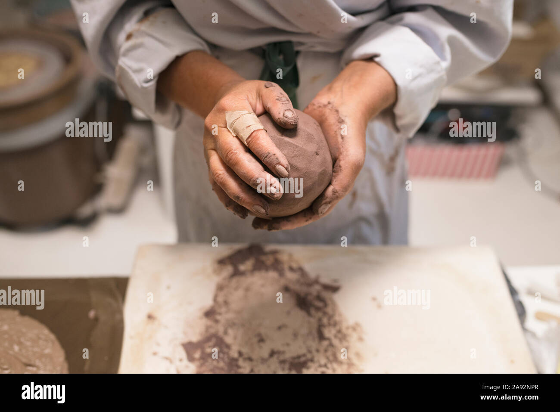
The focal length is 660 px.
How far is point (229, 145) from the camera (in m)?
0.640
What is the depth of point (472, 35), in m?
0.788
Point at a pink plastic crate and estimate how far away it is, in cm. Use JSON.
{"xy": [455, 159], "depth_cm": 158.2}
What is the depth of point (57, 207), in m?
1.454
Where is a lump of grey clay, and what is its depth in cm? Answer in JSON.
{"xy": [301, 163], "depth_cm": 66.7}
